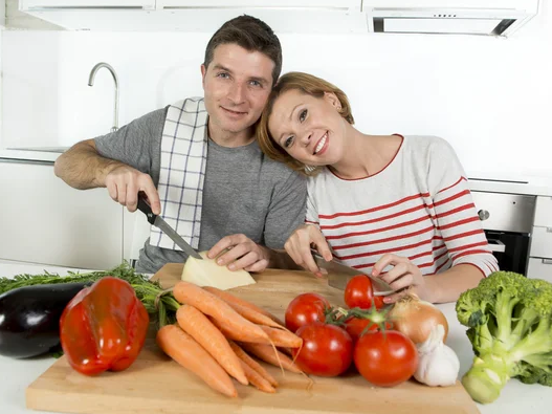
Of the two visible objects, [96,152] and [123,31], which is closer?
[96,152]

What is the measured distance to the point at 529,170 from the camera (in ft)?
9.27

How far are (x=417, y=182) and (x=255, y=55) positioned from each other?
59 cm

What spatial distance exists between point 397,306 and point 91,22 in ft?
8.77

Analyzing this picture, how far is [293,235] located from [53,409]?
2.52 feet

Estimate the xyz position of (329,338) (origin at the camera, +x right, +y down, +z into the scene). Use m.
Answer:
(0.07, 0.18, 0.75)

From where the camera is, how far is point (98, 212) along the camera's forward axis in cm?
254

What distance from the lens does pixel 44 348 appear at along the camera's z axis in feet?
2.71

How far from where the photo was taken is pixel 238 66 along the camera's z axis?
1.51 meters

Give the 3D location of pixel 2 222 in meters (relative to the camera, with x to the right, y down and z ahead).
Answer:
(-1.35, 0.08, 2.65)

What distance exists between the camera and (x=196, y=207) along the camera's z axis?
1.69 m

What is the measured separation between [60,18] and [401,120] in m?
1.92

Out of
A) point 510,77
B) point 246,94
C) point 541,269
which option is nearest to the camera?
point 246,94

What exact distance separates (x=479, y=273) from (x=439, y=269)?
0.35m

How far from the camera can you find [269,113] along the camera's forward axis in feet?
4.95

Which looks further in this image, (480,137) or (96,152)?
(480,137)

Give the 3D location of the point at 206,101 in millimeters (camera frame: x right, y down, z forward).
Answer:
(-203, -311, 1577)

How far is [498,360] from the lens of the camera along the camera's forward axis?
0.76 m

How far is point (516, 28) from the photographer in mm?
2641

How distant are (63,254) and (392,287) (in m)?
1.98

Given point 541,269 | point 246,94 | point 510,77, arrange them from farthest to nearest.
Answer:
point 510,77 → point 541,269 → point 246,94

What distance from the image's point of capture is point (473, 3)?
2365mm

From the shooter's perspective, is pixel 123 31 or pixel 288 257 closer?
pixel 288 257
